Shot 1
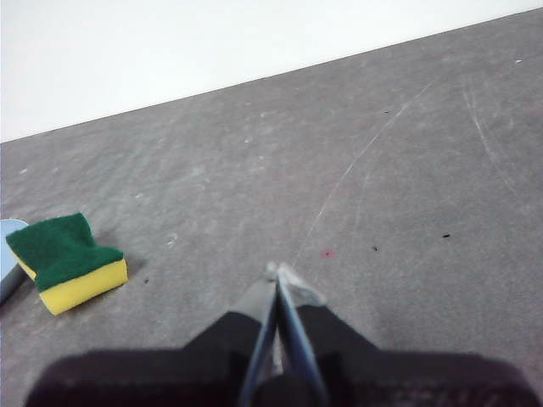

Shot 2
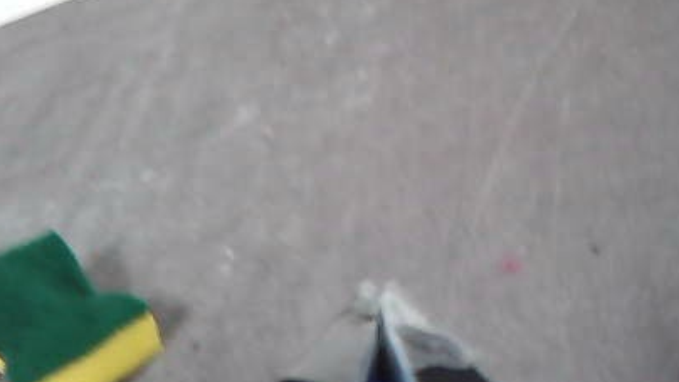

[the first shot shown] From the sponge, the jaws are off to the right as seen in the photo.
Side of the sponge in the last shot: left.
